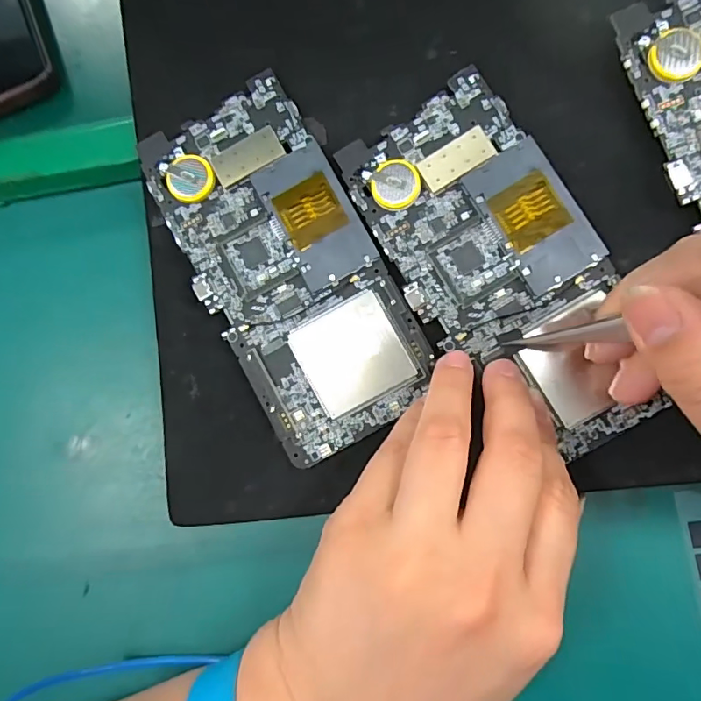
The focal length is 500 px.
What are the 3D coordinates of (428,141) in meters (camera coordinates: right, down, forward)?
(0.032, -0.087, 0.208)

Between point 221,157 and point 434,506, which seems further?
point 221,157

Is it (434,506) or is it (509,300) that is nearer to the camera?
(434,506)

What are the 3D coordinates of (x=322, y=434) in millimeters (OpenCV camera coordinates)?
(-12, 35, 207)

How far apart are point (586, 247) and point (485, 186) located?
0.046 metres

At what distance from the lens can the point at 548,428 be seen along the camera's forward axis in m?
0.188

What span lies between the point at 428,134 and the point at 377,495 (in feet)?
0.480

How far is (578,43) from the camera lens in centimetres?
20.5

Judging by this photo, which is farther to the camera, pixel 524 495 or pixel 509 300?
pixel 509 300

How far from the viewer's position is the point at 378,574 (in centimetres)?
14.5

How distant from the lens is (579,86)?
20.7 centimetres

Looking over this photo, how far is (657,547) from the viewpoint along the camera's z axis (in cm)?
20.1

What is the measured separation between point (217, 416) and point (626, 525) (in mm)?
177

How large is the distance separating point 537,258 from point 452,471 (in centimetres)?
9.5

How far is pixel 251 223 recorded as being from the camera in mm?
213

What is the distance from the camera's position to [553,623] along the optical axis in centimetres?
14.3

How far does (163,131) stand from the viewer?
8.50 inches

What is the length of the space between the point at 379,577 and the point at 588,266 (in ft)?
0.459

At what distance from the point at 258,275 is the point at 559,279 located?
122mm

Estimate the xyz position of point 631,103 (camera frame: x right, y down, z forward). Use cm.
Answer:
(11.3, -10.0, 20.2)

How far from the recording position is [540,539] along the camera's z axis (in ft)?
0.504
